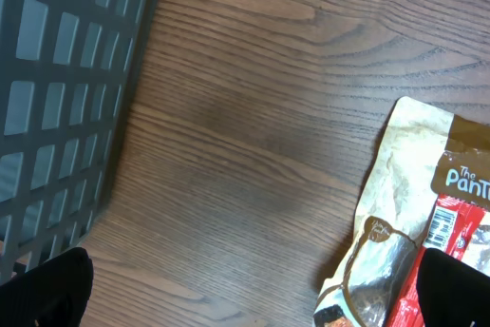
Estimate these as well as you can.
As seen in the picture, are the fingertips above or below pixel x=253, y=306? above
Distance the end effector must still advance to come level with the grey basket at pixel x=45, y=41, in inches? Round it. about 3 in
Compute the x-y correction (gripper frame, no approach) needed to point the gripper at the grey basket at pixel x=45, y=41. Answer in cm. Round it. left by 9 cm, then up by 6 cm
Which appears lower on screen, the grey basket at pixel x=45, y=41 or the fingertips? the fingertips
